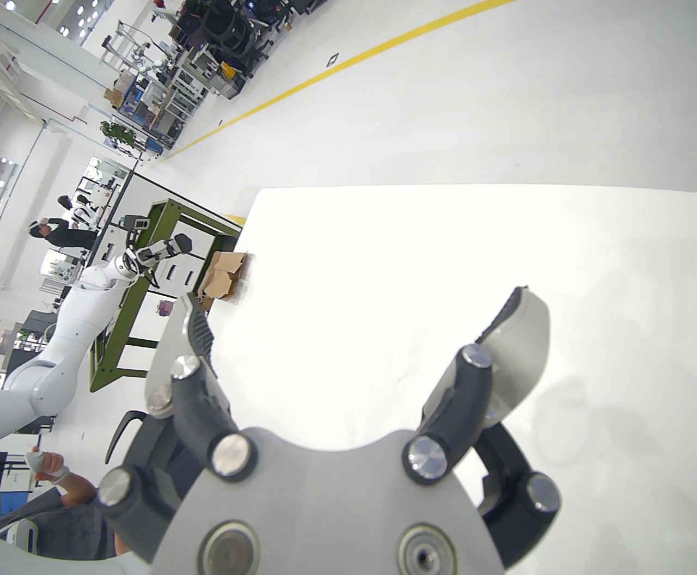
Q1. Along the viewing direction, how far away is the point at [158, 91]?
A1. 4180 millimeters

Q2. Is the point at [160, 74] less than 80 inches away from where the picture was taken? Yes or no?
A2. No

